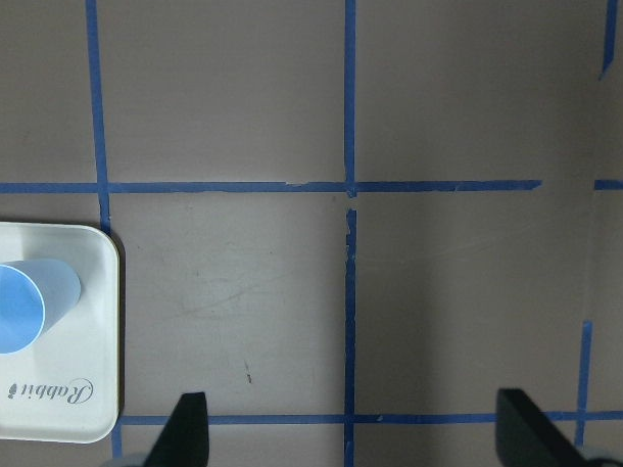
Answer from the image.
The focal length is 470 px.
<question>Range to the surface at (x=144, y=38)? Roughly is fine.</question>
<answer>about 0.44 metres</answer>
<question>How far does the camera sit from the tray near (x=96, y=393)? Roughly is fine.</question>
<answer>about 0.48 metres</answer>
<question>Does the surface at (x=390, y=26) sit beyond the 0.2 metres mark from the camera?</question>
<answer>yes</answer>
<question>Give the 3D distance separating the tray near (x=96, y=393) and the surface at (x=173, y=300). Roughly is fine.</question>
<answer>about 0.13 metres</answer>
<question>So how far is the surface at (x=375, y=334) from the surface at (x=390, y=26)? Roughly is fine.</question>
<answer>about 0.30 metres</answer>
